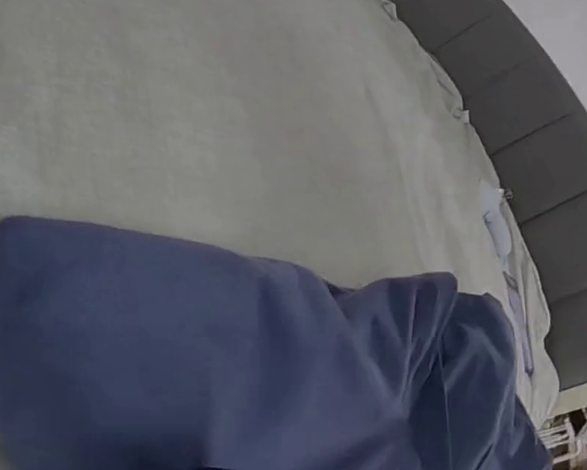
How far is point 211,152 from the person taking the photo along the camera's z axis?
20.3cm

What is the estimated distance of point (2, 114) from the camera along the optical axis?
0.390ft

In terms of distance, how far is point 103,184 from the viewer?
14.3 cm

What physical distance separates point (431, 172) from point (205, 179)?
412mm

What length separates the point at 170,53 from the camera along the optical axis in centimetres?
21.4

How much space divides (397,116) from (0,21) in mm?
463

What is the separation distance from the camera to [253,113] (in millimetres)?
251

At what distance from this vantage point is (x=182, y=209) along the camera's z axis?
17.1cm

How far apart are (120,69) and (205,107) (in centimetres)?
5.0

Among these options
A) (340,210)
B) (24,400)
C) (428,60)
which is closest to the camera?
(24,400)

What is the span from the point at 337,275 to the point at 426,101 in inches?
22.61

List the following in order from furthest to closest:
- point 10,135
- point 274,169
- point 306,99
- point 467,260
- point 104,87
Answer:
1. point 467,260
2. point 306,99
3. point 274,169
4. point 104,87
5. point 10,135

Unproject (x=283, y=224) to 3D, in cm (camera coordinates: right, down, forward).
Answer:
(-0.5, -0.5, 22.6)

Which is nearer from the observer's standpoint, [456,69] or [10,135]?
[10,135]

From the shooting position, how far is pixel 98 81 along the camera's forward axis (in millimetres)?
163

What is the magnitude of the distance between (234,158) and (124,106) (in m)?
0.065

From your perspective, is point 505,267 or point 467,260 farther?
point 505,267

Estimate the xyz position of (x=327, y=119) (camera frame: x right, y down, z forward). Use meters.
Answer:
(0.031, -0.092, 0.339)

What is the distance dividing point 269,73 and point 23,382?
264 mm

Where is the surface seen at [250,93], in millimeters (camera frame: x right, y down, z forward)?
(-23, -89, 260)

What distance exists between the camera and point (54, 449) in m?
0.084

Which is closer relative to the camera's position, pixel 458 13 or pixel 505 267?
pixel 505 267

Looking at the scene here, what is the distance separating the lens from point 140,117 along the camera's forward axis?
0.569 ft
